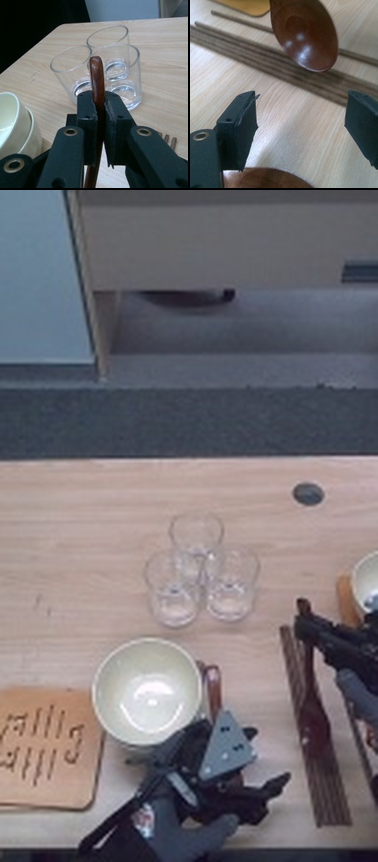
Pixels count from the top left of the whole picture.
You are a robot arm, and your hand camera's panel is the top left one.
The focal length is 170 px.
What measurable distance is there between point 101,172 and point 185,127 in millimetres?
123

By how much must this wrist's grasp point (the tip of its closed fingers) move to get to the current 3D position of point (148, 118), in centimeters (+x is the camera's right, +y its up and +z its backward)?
(7.8, -2.9, -14.1)

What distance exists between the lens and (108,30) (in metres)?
0.316

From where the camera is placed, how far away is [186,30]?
380 mm

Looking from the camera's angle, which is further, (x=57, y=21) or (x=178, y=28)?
(x=57, y=21)

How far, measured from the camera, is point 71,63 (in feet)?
1.022

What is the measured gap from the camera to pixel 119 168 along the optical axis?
215mm

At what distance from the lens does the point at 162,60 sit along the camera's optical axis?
0.335 m

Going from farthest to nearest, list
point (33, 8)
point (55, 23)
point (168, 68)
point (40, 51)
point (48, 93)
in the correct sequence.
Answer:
point (55, 23) → point (33, 8) → point (40, 51) → point (48, 93) → point (168, 68)

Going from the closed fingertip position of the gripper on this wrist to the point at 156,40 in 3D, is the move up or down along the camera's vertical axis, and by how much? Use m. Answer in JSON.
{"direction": "up", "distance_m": 0.126}

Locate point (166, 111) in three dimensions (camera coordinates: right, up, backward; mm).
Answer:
(104, -26, -254)

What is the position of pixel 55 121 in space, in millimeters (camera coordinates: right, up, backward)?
(-69, -50, -304)

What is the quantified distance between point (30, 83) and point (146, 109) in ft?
0.966

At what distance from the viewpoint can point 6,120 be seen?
0.848ft

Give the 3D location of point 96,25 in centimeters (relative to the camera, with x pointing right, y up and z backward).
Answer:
(0.8, 22.1, -54.9)

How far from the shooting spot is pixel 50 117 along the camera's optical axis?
314 mm

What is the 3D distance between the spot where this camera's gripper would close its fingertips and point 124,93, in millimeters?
138

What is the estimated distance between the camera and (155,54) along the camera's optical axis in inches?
13.91

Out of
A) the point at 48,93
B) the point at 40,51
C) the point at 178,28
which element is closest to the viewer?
the point at 48,93

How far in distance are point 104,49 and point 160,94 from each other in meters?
0.113

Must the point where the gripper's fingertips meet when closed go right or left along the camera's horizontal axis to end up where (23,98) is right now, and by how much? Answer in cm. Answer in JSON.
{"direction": "left", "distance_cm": 16.7}

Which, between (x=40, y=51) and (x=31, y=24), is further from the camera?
(x=31, y=24)

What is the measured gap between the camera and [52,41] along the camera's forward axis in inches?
22.37

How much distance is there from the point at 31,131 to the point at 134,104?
156mm

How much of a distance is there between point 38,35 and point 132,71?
4.637 ft

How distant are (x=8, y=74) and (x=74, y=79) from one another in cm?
33.0

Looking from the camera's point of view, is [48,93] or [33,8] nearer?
[48,93]
